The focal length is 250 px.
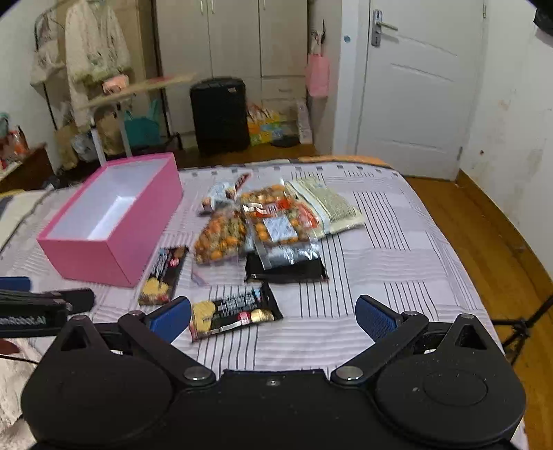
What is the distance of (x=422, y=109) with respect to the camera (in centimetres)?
121.9

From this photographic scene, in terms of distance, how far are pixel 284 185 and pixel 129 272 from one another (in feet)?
1.025

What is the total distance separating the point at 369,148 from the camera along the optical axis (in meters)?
1.424

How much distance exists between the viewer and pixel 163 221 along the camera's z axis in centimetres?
49.3

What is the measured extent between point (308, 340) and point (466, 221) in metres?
1.461

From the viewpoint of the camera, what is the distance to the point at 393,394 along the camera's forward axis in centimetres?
4.6

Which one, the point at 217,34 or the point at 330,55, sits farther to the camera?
the point at 217,34

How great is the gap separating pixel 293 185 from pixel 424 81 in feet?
4.305

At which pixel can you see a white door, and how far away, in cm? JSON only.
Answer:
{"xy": [411, 90], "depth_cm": 114.4}

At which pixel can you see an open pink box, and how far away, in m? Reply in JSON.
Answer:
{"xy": [114, 249], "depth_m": 0.333}

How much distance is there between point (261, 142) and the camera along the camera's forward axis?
1.865m

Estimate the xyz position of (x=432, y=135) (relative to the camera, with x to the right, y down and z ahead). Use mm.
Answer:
(1027, -685, 1327)

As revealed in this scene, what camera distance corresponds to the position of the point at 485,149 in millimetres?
1166

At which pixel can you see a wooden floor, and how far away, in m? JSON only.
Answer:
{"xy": [491, 228], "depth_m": 1.173}

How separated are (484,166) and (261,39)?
5.750 feet

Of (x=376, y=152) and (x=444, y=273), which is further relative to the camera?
(x=376, y=152)

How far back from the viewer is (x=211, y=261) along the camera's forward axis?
0.408 meters

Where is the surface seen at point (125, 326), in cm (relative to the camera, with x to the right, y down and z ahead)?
(-5.0, 2.9, 7.4)

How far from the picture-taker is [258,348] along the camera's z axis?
31.3 cm

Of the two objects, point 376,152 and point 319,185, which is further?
point 376,152
